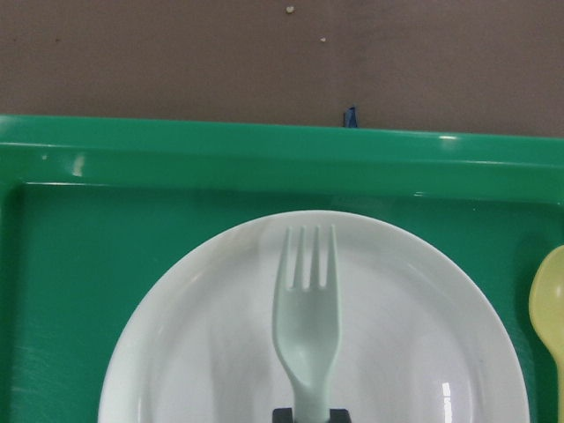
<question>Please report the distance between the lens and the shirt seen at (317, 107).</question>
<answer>No shirt in view, so I can't say.</answer>
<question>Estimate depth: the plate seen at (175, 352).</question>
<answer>Around 184mm</answer>
